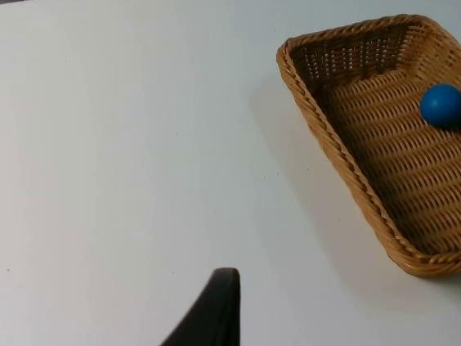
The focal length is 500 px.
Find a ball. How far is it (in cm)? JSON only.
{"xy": [444, 105], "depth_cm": 50.4}
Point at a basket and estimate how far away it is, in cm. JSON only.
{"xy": [343, 157], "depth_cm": 43.4}
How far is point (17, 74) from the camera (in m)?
0.588
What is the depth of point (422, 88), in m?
0.568
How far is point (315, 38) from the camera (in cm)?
53.7
